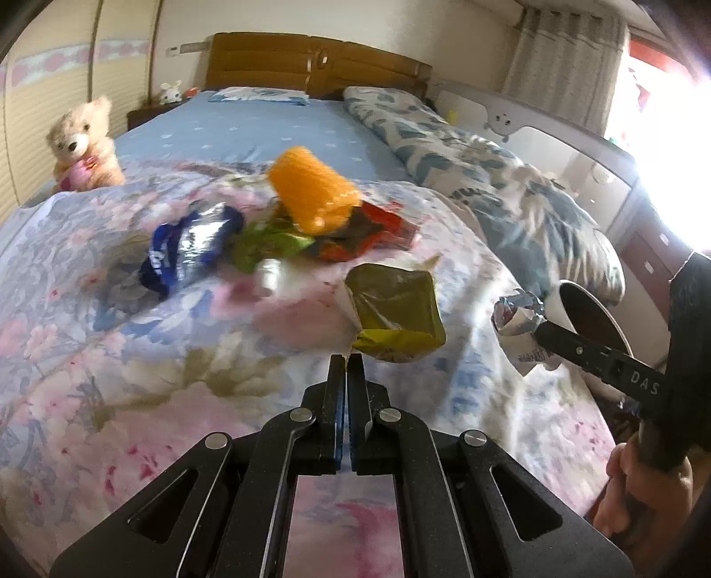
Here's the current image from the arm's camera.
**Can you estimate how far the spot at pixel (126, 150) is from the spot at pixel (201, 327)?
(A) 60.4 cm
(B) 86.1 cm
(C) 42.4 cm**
(B) 86.1 cm

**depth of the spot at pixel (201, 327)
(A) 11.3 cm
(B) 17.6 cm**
(B) 17.6 cm

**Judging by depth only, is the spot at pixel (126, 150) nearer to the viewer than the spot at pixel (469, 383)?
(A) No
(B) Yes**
(A) No

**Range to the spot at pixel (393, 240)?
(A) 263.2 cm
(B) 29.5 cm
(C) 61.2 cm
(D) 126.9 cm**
(B) 29.5 cm

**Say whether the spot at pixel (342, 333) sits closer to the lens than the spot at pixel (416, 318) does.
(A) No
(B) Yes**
(A) No

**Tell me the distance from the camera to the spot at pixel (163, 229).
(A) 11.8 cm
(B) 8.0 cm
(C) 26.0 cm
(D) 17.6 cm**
(D) 17.6 cm

